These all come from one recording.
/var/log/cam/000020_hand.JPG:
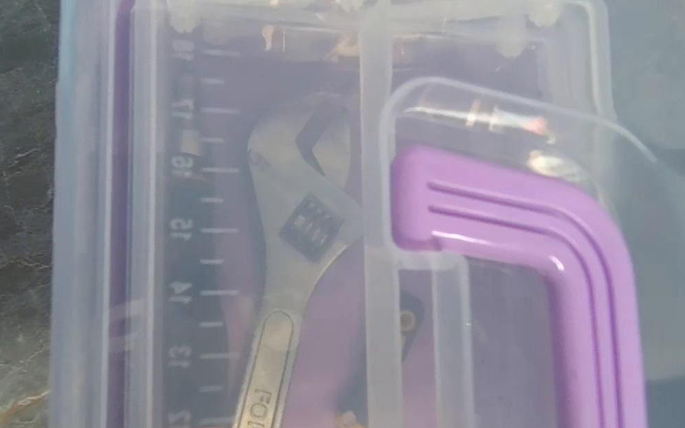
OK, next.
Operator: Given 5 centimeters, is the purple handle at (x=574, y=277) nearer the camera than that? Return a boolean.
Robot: False
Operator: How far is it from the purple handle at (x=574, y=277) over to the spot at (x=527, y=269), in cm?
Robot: 0.9
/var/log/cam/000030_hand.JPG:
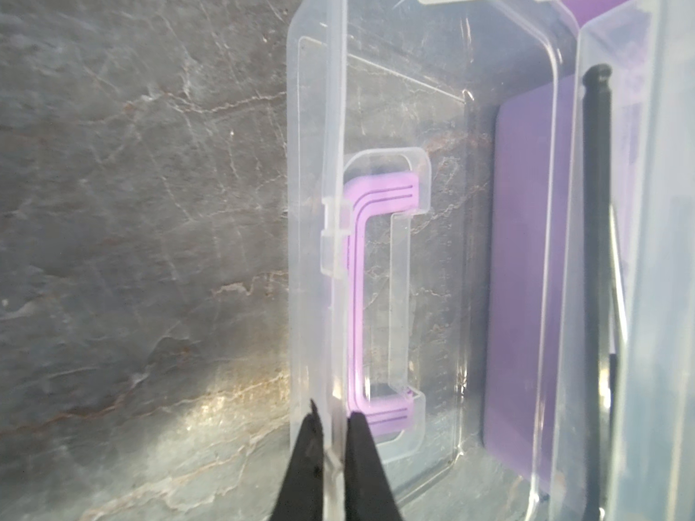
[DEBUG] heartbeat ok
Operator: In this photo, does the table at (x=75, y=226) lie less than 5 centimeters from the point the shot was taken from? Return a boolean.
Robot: False
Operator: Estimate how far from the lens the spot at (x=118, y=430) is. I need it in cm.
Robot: 9.8
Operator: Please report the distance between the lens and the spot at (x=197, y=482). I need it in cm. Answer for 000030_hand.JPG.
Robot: 11.6
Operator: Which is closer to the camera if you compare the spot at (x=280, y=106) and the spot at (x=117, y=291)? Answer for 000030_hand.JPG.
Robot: spot at (x=117, y=291)
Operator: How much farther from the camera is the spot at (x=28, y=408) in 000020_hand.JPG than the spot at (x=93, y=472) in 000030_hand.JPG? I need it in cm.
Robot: 7.5
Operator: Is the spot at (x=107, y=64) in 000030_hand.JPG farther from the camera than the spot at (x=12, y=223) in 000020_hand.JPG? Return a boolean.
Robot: False
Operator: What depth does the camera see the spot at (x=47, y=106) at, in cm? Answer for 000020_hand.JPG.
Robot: 18.8
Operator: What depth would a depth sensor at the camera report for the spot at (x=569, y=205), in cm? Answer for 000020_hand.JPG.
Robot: 9.4
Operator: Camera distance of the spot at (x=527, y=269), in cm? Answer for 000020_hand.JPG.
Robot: 10.0
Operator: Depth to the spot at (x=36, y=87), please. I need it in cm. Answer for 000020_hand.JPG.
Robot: 18.8
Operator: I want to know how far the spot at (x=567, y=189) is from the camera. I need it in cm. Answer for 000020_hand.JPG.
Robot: 9.5
